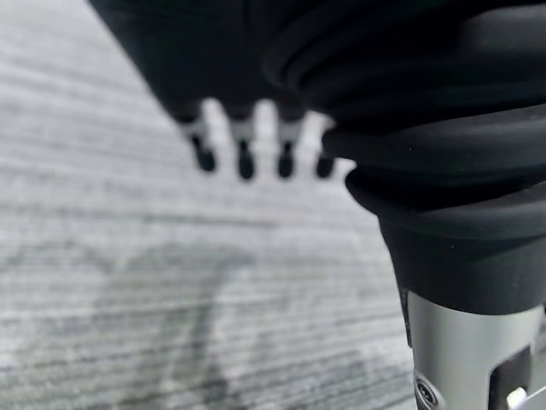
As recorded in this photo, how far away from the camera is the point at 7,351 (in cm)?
17.5

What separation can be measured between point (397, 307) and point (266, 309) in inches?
7.47

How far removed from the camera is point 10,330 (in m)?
0.18

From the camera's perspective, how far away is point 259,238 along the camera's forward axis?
0.30 meters

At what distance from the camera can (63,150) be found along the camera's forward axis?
25.7 cm

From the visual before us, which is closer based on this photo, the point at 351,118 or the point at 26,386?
the point at 351,118

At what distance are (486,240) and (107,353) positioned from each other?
242 mm

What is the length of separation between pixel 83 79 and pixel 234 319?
32.8 cm

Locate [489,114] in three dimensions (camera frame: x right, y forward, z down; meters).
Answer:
(0.045, 0.058, -0.023)

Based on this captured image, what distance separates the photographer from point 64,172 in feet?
0.81

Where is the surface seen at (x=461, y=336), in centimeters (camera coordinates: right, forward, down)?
(5.5, 8.1, 3.5)

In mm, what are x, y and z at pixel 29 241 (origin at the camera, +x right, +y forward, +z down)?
(-197, 210, 16)

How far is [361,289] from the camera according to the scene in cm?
33.6

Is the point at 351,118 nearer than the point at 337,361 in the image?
Yes

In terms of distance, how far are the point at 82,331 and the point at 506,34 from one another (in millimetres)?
272

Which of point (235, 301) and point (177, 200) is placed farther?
point (177, 200)

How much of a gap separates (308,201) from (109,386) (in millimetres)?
284

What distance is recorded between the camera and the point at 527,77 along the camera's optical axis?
0.06 m

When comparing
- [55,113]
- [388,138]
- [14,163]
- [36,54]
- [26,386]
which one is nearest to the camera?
[388,138]

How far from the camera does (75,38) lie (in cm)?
34.4

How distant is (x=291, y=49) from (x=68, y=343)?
0.24m

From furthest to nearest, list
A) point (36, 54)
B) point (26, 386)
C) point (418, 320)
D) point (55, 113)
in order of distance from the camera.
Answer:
point (36, 54) > point (55, 113) > point (26, 386) > point (418, 320)

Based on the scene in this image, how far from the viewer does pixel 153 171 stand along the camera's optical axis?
290mm
